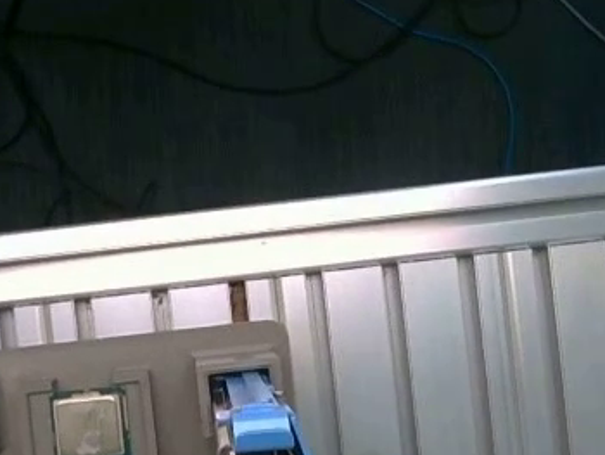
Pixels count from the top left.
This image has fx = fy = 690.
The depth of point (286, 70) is 1194mm.
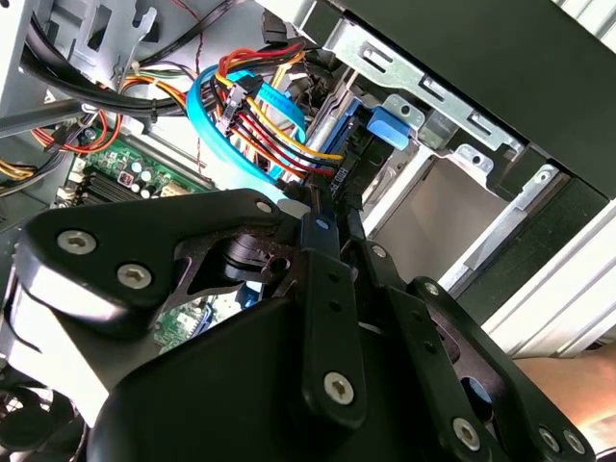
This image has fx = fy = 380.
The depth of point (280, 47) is 227mm.
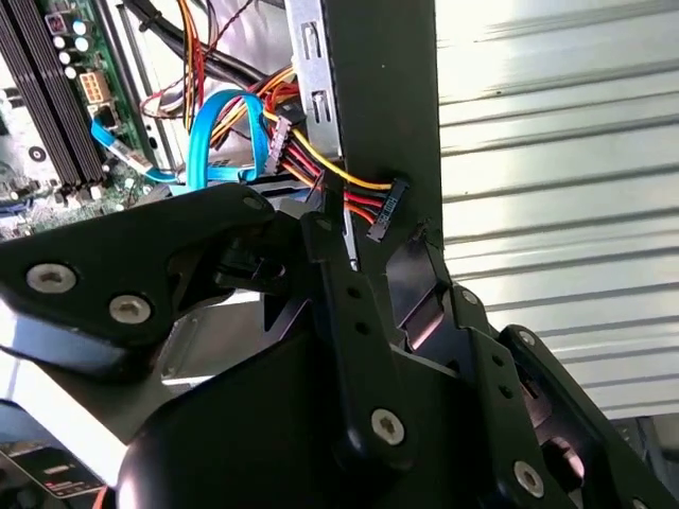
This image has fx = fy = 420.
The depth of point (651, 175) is 344mm.
